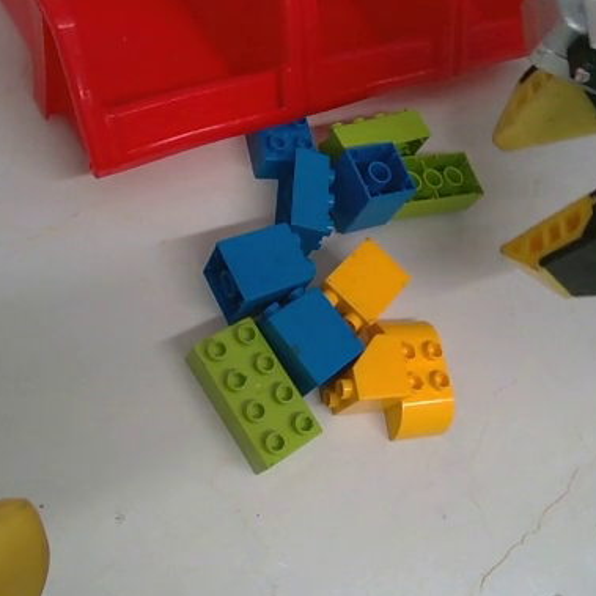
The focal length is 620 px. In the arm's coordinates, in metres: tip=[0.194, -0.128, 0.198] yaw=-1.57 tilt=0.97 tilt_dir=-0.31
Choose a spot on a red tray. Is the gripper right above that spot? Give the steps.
Red tray: pixel (178, 36)
Spot straight below the gripper: (162, 576)
Offset right in the picture ≈ -0.026 m, after correcting for the viewing angle (in raw pixels, the point is right of the landing spot)
Offset up in the picture ≈ 0.285 m
Picture right, in the arm's axes = (cos(yaw), sin(yaw)) = (cos(-1.57), sin(-1.57)) = (0.001, -1.000)
Picture up, in the arm's axes = (-sin(yaw), cos(yaw)) = (1.000, 0.001)
Move = offset right × picture right + offset up × picture up = -0.026 × (0.001, -1.000) + 0.285 × (1.000, 0.001) = (0.285, 0.026) m
New position = tip + move = (0.194, -0.128) + (0.285, 0.026) = (0.479, -0.102) m
Distance to move = √(0.285² + 0.026²) = 0.286 m
Lined up (within 0.02 m)? 0.286 ≥ 0.02, so no
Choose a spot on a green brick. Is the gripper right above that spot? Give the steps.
Green brick: pixel (263, 409)
Spot straight below the gripper: (162, 576)
Offset right in the picture ≈ 0.032 m
Offset up in the picture ≈ 0.067 m
Picture right, in the arm's axes = (cos(yaw), sin(yaw)) = (cos(-1.57), sin(-1.57)) = (0.001, -1.000)
Picture up, in the arm's axes = (-sin(yaw), cos(yaw)) = (1.000, 0.001)
Move = offset right × picture right + offset up × picture up = 0.032 × (0.001, -1.000) + 0.067 × (1.000, 0.001) = (0.067, -0.032) m
New position = tip + move = (0.194, -0.128) + (0.067, -0.032) = (0.261, -0.160) m
Distance to move = √(0.067² + (-0.032)²) = 0.074 m
Lined up (within 0.02 m)? 0.074 ≥ 0.02, so no
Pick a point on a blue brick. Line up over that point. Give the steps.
Blue brick: pixel (255, 268)
Spot straight below the gripper: (162, 576)
Offset right in the picture ≈ 0.022 m
Offset up in the picture ≈ 0.130 m
Picture right, in the arm's axes = (cos(yaw), sin(yaw)) = (cos(-1.57), sin(-1.57)) = (0.001, -1.000)
Picture up, in the arm's axes = (-sin(yaw), cos(yaw)) = (1.000, 0.001)
Move = offset right × picture right + offset up × picture up = 0.022 × (0.001, -1.000) + 0.130 × (1.000, 0.001) = (0.130, -0.022) m
New position = tip + move = (0.194, -0.128) + (0.130, -0.022) = (0.324, -0.150) m
Distance to move = √(0.130² + (-0.022)²) = 0.132 m
Already lined up (within 0.02 m)? 0.132 ≥ 0.02, so no
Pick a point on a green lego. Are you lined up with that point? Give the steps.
Green lego: pixel (401, 128)
Spot straight below the gripper: (162, 576)
Offset right in the picture ≈ 0.103 m
Offset up in the picture ≈ 0.239 m
Picture right, in the arm's axes = (cos(yaw), sin(yaw)) = (cos(-1.57), sin(-1.57)) = (0.001, -1.000)
Picture up, in the arm's axes = (-sin(yaw), cos(yaw)) = (1.000, 0.001)
Move = offset right × picture right + offset up × picture up = 0.103 × (0.001, -1.000) + 0.239 × (1.000, 0.001) = (0.239, -0.103) m
New position = tip + move = (0.194, -0.128) + (0.239, -0.103) = (0.433, -0.231) m
Distance to move = √(0.239² + (-0.103)²) = 0.260 m
Lined up (within 0.02 m)? 0.260 ≥ 0.02, so no
